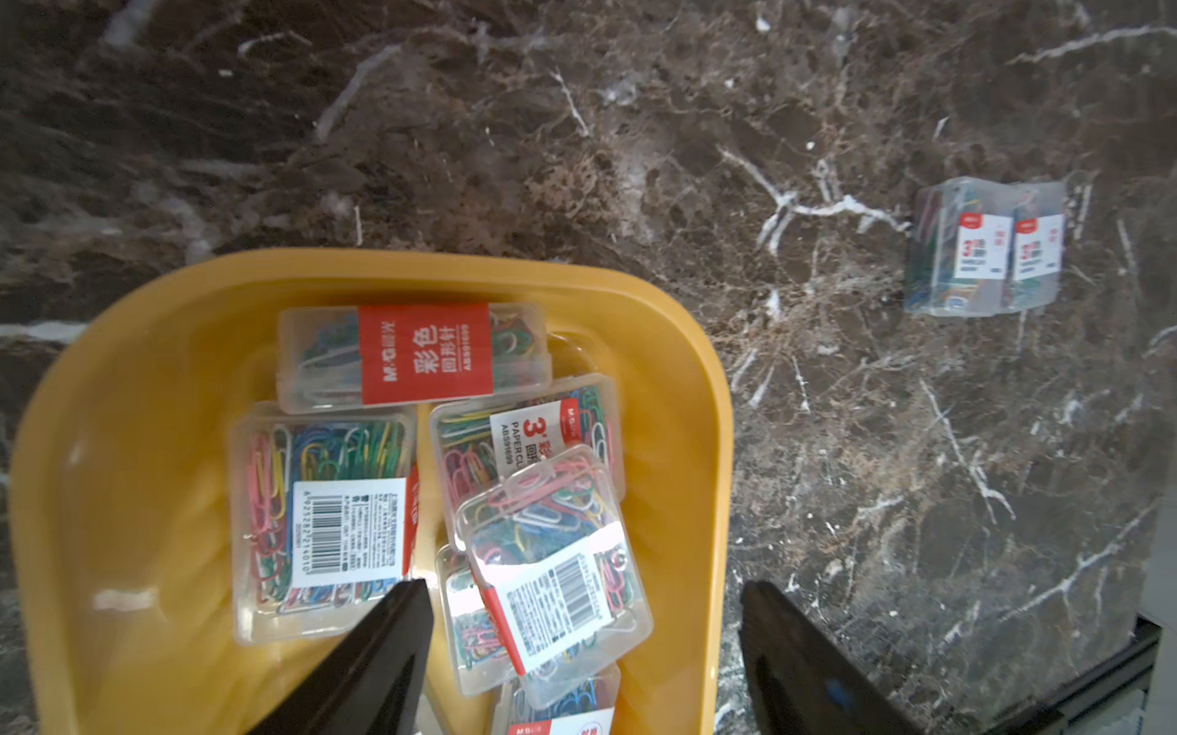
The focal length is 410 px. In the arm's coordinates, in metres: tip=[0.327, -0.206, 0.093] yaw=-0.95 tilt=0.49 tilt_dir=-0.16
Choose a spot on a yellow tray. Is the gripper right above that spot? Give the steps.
Yellow tray: pixel (116, 496)
Where the gripper would land: (542, 524)
Gap right in the picture ~ -0.097 m
Gap up in the picture ~ 0.025 m
Picture right, in the arm's axes = (cos(yaw), sin(yaw)) = (cos(-0.95), sin(-0.95)) = (0.582, -0.813)
Picture up, in the arm's axes = (-sin(yaw), cos(yaw)) = (0.813, 0.582)
Move = gap right * picture right + gap up * picture up = -0.097 * (0.582, -0.813) + 0.025 * (0.813, 0.582) = (-0.036, 0.093) m
Target = tip + move = (0.327, -0.206) + (-0.036, 0.093) = (0.291, -0.113) m
Distance to move = sqrt((-0.036)**2 + 0.093**2) = 0.100 m
Lined up (within 0.02 m)? 0.100 >= 0.02, so no
